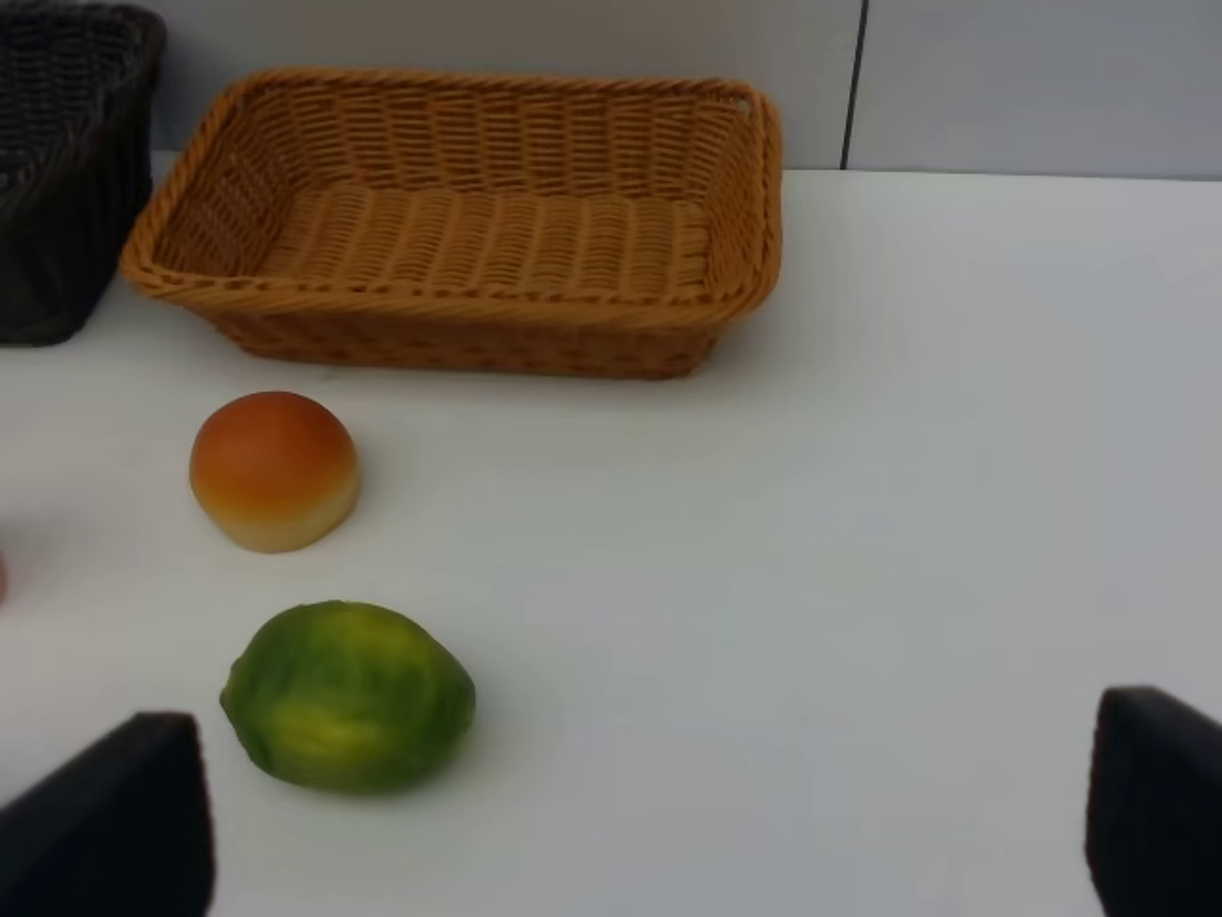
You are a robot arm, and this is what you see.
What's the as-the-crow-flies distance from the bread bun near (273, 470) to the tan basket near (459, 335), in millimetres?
110 millimetres

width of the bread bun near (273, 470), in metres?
0.068 metres

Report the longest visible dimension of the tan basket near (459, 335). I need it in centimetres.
29.1 centimetres

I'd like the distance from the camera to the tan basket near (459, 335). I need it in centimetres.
52.4 centimetres

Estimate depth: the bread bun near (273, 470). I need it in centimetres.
46.1 centimetres

